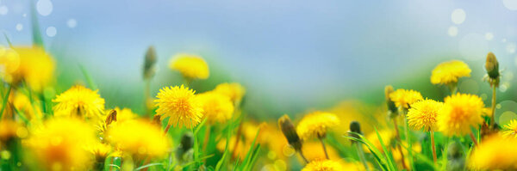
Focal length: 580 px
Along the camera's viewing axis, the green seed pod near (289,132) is 47.9 cm out.
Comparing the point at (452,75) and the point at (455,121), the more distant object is the point at (452,75).
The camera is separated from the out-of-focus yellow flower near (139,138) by 36.1 cm.
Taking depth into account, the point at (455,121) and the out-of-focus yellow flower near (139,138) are 19.6 cm apart.
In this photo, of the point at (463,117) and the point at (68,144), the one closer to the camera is the point at (68,144).
